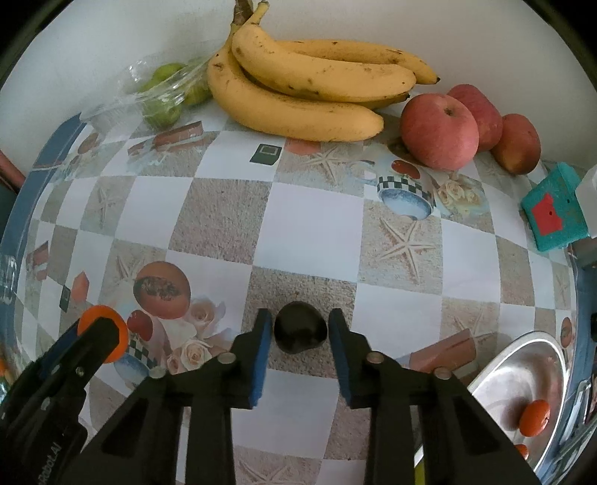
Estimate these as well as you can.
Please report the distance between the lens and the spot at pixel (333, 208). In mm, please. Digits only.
155
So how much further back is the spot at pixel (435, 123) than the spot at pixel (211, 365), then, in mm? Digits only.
58
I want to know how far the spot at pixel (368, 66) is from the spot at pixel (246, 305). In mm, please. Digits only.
195
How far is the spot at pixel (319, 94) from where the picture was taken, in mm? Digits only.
140
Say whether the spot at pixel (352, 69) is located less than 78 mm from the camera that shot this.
no
